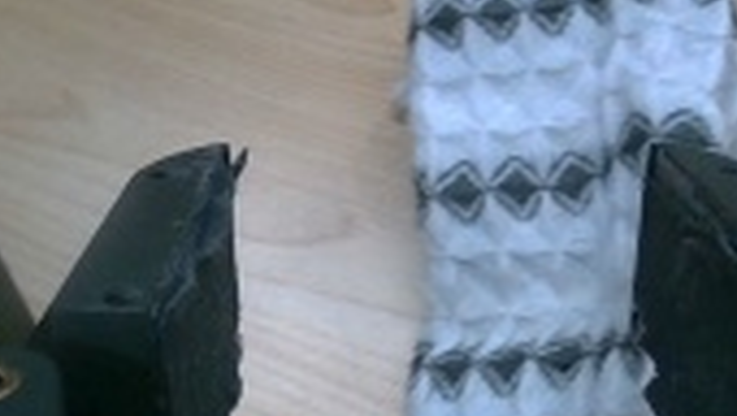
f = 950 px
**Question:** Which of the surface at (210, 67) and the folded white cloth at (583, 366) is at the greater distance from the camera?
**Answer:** The surface at (210, 67)

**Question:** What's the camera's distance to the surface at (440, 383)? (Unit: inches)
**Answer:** 6.9 inches

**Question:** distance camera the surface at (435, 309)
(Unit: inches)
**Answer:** 7.2 inches

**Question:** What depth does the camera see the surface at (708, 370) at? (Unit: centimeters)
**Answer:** 8.7 centimeters

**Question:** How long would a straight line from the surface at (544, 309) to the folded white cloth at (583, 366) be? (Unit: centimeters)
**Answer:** 1.4 centimeters

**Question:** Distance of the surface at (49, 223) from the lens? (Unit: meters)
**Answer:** 0.223 meters

